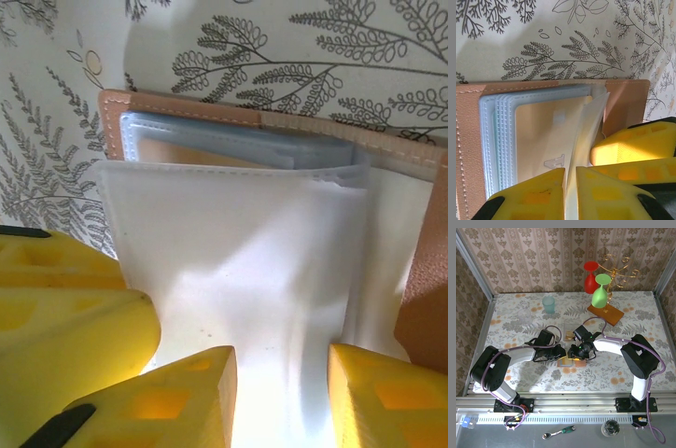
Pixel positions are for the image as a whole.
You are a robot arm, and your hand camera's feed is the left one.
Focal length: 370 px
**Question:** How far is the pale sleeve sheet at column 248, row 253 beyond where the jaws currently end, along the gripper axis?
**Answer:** 0.010 meters

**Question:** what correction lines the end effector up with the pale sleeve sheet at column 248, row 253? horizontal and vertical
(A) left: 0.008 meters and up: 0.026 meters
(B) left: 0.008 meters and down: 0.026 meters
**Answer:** (A) left: 0.008 meters and up: 0.026 meters

